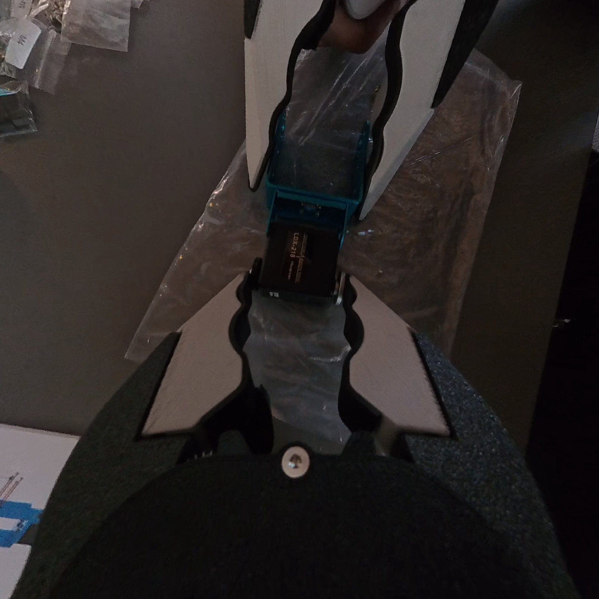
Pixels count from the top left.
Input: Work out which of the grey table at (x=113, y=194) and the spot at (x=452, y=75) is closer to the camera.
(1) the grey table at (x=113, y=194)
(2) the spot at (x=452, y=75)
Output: (2)
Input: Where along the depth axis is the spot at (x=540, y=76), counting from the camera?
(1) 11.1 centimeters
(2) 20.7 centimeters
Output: (2)
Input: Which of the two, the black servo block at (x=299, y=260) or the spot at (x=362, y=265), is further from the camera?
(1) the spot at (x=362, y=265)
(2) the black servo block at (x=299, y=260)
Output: (1)
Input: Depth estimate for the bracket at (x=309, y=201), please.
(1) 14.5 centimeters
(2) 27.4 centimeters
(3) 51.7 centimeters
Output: (1)
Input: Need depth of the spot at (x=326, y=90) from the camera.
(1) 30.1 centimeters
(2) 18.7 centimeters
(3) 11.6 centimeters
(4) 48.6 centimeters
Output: (2)
